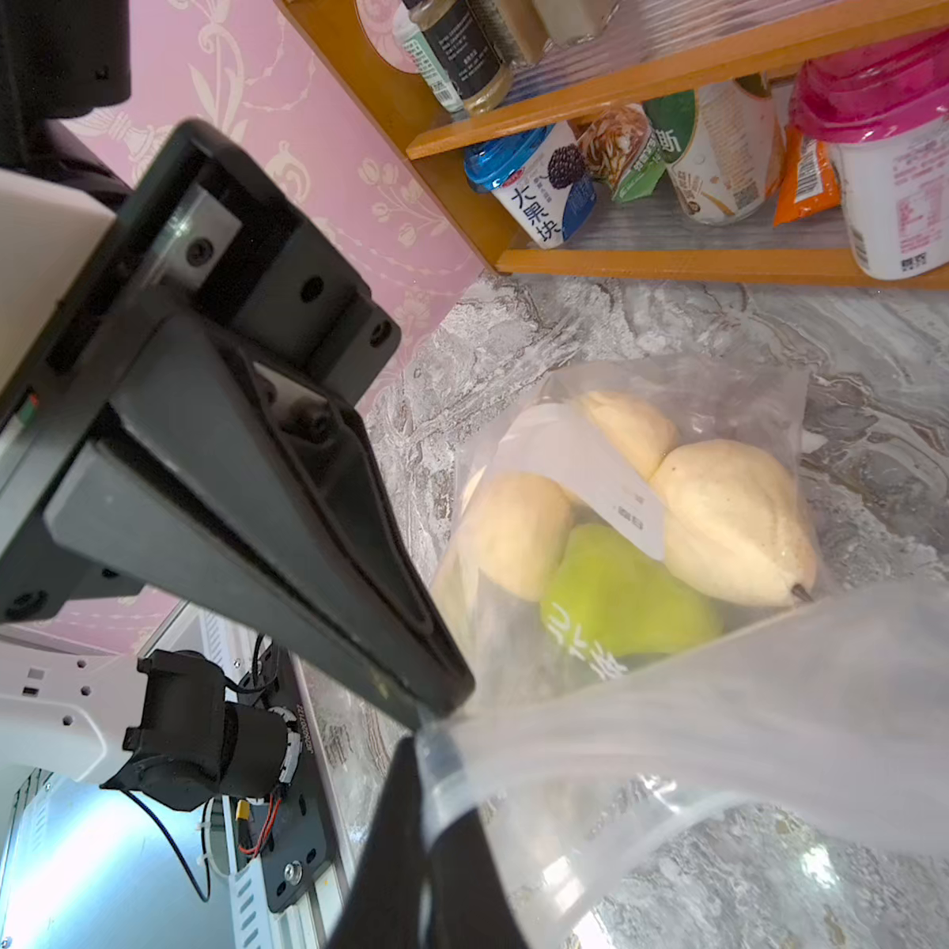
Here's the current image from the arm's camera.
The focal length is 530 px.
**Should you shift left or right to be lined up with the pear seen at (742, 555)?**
right

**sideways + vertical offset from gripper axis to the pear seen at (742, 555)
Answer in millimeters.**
right 146 mm and down 55 mm

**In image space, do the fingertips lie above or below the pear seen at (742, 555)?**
below

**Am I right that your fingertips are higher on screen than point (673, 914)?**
yes

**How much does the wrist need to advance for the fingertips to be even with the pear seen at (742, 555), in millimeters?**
139 mm

